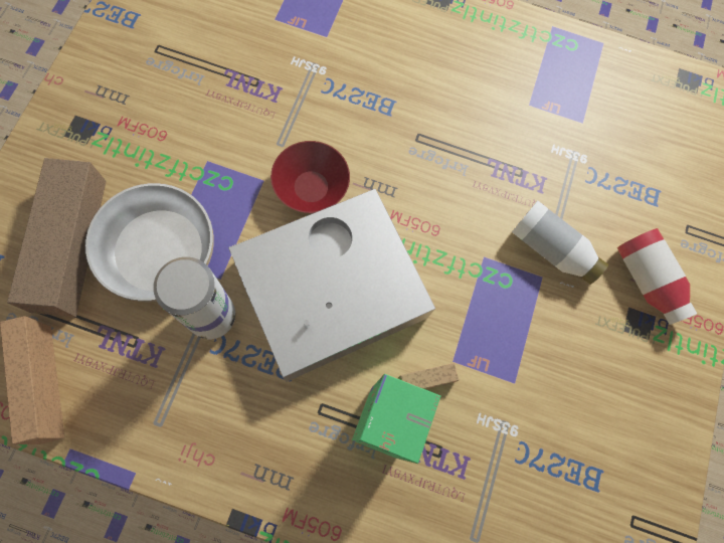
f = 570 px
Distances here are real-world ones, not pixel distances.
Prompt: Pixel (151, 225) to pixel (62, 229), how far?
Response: 9 cm

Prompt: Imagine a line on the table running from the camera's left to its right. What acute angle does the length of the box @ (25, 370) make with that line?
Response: 75°

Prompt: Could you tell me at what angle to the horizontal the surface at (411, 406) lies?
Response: 0°

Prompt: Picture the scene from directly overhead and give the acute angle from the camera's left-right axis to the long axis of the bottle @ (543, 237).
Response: 40°

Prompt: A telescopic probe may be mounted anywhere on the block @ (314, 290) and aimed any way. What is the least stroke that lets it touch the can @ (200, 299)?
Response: 2 cm

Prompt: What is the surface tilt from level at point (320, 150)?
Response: 50°

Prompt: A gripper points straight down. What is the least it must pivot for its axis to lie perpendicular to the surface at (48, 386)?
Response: 90°

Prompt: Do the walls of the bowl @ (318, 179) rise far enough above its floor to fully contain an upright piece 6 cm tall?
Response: no

